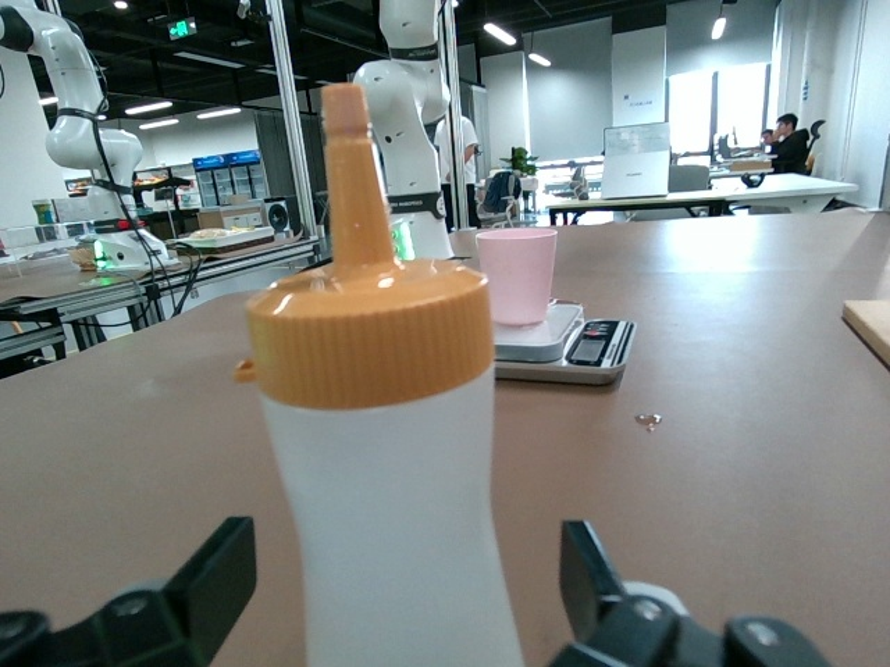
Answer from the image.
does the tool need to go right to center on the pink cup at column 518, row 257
yes

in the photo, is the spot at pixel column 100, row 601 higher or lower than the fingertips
The spot at pixel column 100, row 601 is lower in the photo.

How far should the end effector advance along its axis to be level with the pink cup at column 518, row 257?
Roughly 32.6 cm.

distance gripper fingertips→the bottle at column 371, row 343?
About 9.0 cm straight-line.

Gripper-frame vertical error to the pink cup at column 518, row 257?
You'd move 9.2 cm up.

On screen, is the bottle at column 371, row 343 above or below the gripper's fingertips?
In the 2D image, the bottle at column 371, row 343 is above the gripper's fingertips.

